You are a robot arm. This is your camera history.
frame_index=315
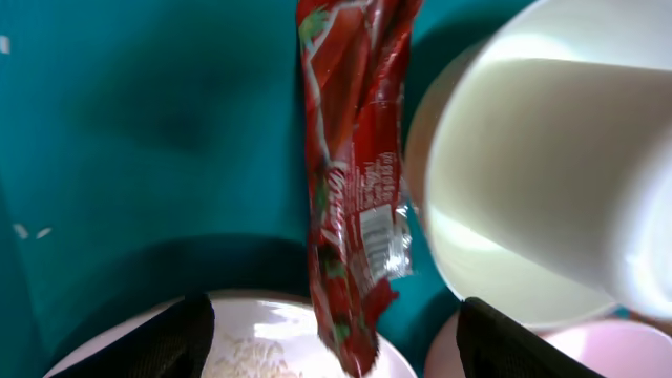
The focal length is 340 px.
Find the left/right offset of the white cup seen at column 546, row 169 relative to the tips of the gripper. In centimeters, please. 5.4cm to the right
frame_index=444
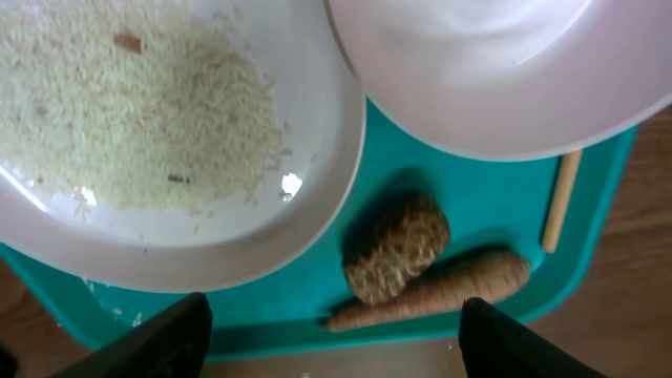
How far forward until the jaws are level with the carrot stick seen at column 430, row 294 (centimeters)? 7.5cm
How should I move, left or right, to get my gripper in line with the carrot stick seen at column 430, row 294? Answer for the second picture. right
